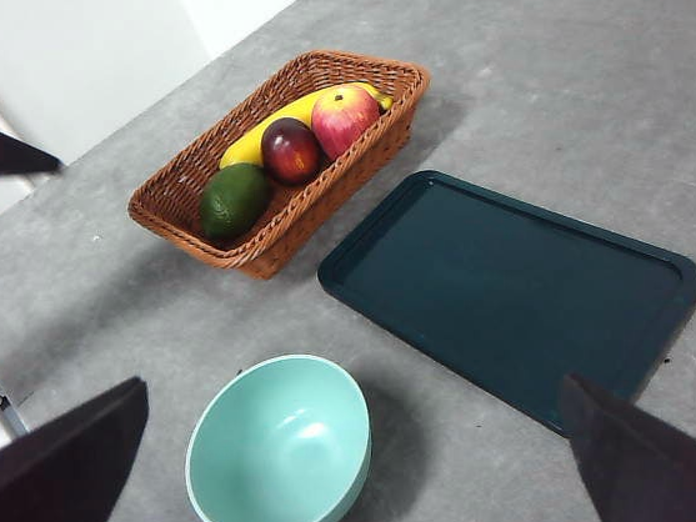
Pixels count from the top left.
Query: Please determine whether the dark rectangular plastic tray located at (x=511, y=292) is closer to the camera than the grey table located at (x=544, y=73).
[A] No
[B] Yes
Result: [B] Yes
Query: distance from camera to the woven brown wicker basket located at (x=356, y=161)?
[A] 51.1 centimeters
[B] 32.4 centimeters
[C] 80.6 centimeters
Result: [A] 51.1 centimeters
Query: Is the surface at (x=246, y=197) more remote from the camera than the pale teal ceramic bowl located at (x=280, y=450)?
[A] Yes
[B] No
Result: [A] Yes
